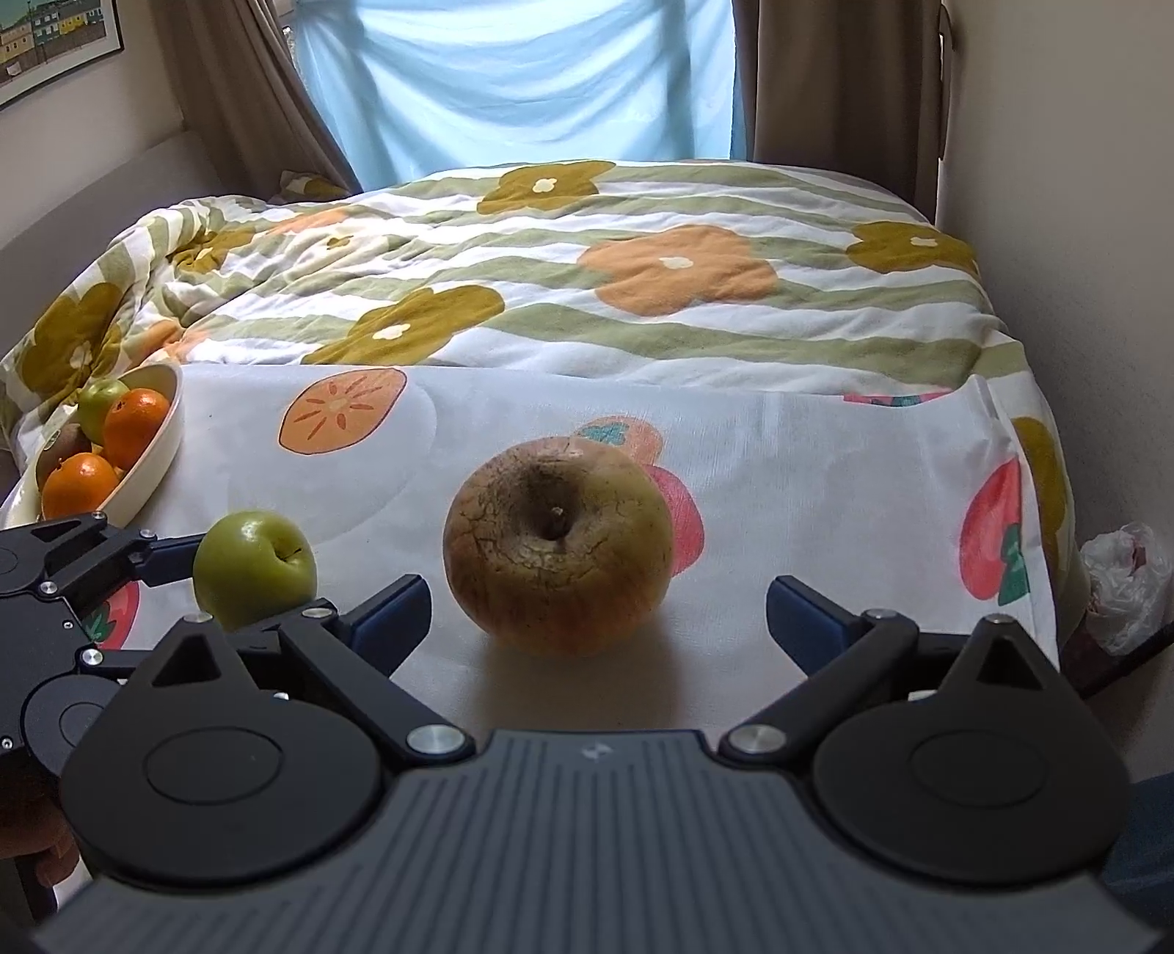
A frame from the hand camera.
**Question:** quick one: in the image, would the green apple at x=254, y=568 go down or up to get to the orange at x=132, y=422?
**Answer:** up

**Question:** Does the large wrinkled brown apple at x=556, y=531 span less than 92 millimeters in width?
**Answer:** yes

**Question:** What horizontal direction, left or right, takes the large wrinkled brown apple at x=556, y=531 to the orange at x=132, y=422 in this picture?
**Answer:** left

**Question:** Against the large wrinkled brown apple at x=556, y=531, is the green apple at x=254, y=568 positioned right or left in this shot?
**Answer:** left

